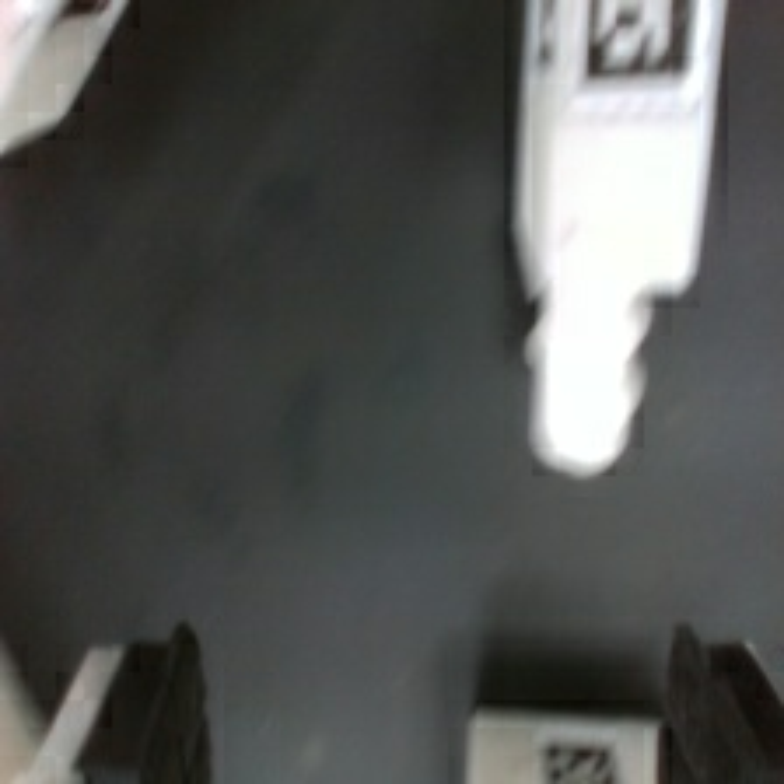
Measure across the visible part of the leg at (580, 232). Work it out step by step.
Physical size ≈ 4.5 cm
Edge pixels: (513, 228), (701, 241)
Size in the image = √((701 - 513)² + (241 - 228)²) = 188 px
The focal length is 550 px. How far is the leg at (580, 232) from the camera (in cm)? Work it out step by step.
Depth = focal length × physical size / size in the image = 550 × 4.5 / 188 = 13.2 cm
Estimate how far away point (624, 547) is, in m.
0.159
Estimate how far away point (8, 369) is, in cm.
15.6
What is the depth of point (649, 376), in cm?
14.8
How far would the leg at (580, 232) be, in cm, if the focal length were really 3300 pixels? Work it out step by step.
Depth = focal length × physical size / size in the image = 3300 × 4.5 / 188 = 79.0 cm
